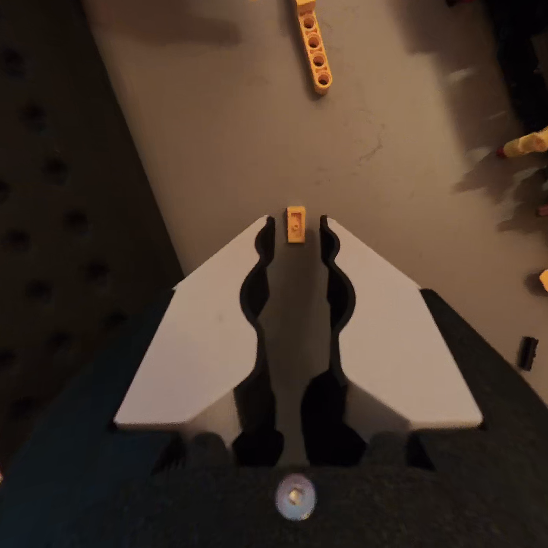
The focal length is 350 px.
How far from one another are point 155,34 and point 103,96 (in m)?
0.04

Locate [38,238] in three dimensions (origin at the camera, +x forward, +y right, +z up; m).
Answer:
(0.147, -0.093, 0.015)

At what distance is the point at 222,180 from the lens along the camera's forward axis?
16.0 cm

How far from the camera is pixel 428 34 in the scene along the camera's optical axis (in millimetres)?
147

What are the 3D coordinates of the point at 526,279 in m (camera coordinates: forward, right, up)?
(0.161, 0.125, -0.002)

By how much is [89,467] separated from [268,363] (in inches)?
4.50

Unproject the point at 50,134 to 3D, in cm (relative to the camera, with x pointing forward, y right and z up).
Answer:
(14.1, -8.6, 5.5)

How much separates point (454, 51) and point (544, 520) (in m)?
0.17

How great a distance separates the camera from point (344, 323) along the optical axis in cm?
8.7

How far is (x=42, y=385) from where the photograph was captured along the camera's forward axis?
155mm

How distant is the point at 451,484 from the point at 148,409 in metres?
0.05

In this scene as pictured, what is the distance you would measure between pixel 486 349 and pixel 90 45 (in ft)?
0.60

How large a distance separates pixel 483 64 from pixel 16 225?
21.2cm

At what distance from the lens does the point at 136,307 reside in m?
0.15

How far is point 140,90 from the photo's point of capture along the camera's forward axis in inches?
6.15

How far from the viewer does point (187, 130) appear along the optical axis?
6.21 inches

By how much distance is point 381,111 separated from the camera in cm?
15.3

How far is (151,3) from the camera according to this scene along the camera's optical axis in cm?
15.1
